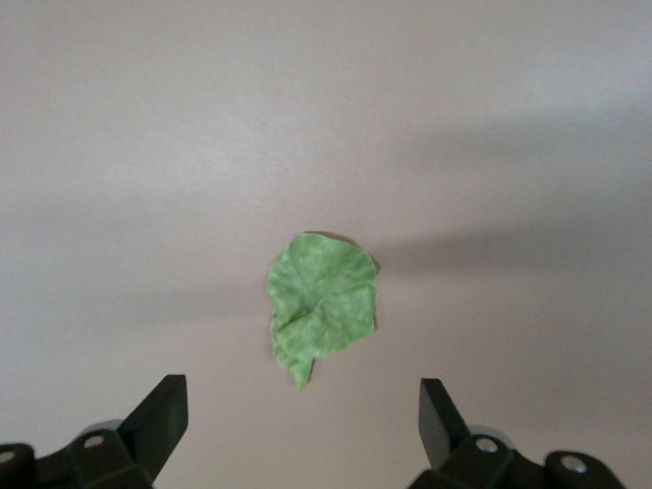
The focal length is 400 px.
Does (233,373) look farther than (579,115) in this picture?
Yes

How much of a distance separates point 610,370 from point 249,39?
422 mm

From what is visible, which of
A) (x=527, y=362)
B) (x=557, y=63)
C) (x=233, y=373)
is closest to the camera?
(x=557, y=63)

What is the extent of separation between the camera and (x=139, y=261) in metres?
0.373

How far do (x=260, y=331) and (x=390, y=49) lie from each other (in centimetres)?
27.0

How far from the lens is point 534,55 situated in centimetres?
29.7

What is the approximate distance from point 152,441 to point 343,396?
11.16 inches

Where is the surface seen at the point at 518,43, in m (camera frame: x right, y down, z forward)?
(0.143, -0.156, 0.296)

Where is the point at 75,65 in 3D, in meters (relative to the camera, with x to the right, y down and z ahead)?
(-0.217, -0.157, 0.335)

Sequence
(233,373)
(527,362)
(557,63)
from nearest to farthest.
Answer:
(557,63) → (527,362) → (233,373)

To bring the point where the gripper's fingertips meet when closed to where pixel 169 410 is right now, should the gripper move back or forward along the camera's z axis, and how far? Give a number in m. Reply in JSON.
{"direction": "back", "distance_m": 0.029}

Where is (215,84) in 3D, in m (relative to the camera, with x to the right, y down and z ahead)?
(-0.095, -0.137, 0.327)

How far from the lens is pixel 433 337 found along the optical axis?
0.360 meters

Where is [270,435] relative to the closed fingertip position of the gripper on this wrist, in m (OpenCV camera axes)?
(-0.050, 0.130, 0.240)

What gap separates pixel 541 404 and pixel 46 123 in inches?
20.43

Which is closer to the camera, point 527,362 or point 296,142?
point 296,142

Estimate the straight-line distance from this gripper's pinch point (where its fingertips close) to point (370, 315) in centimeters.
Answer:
19.9

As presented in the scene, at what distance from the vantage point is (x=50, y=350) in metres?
0.408

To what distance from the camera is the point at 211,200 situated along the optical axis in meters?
0.351

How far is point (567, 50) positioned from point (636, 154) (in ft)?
0.320

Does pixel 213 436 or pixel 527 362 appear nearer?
pixel 527 362

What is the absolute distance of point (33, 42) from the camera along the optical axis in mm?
334

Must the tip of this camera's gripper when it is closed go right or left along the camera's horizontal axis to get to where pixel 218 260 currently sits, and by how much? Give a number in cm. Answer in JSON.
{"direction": "left", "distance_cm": 9.2}

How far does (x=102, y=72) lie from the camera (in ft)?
1.097

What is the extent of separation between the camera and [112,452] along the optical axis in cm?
10.3

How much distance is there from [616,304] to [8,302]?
0.576 metres

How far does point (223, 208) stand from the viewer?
35.1cm
